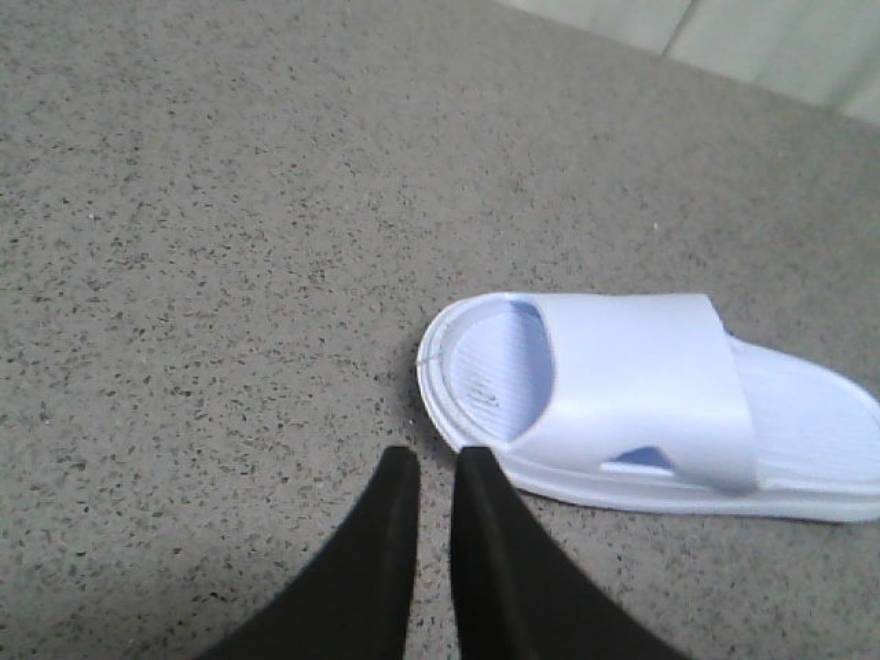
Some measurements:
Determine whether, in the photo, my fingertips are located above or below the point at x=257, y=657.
above
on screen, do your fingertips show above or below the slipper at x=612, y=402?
below
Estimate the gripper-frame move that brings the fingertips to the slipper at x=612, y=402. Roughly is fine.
3in to the right / 2in down / 5in forward
